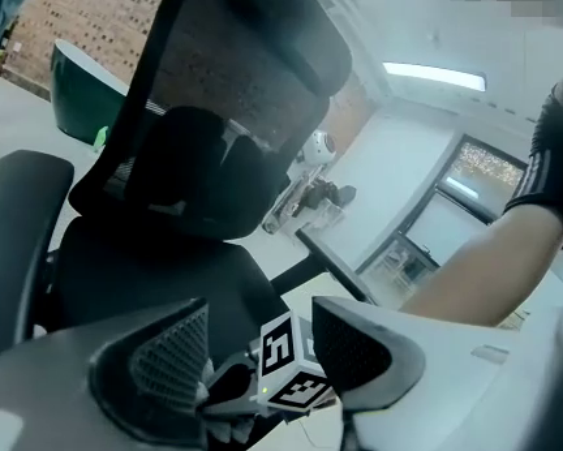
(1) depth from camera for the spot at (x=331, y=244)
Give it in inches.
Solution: Approx. 111.1 inches
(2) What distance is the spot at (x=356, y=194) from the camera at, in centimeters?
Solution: Approx. 275.4 centimeters
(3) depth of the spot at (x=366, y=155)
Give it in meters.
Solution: Approx. 2.766 meters
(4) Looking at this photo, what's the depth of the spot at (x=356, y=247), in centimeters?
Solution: Approx. 259.3 centimeters
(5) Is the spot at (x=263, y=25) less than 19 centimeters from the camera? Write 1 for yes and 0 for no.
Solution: 0
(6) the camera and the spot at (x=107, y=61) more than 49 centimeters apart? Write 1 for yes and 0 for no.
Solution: 1
